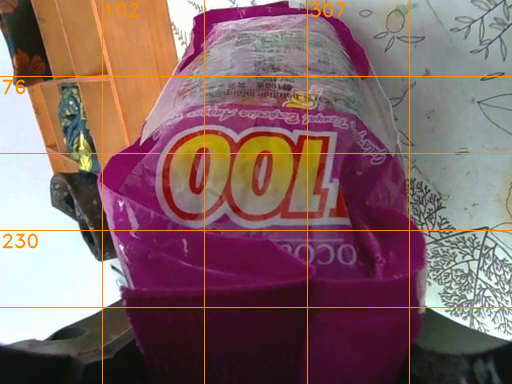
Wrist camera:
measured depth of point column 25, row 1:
400 millimetres
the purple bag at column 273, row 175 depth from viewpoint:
76 millimetres
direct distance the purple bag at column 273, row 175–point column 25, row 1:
421 millimetres
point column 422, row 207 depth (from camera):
176 millimetres
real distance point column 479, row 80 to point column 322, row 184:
97 millimetres
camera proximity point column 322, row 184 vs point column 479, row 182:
Point column 322, row 184
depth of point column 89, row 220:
384 millimetres
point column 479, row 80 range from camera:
142 millimetres
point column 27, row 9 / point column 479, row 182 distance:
410 millimetres
